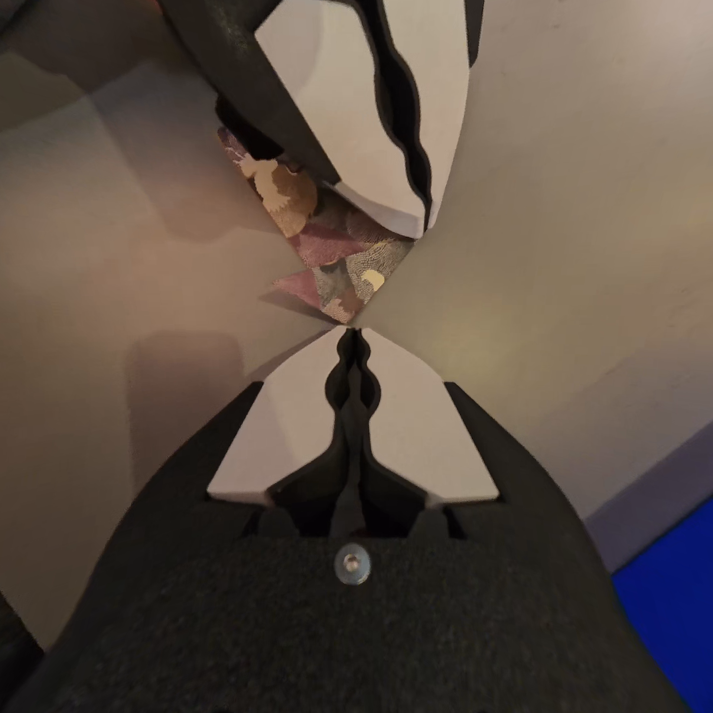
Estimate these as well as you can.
Is point <72, 710> at less than 2 centimetres from the camera?
=> No
Depth of point <166, 379> from the viewer?
=> 14.1 centimetres
Checking: how far is point <582, 115> from my camera right now?
=> 15.4 centimetres
From this vantage point, how far off is point <494, 233>?
=> 15.1 centimetres
depth from camera for point <18, 407>
=> 13.6 centimetres
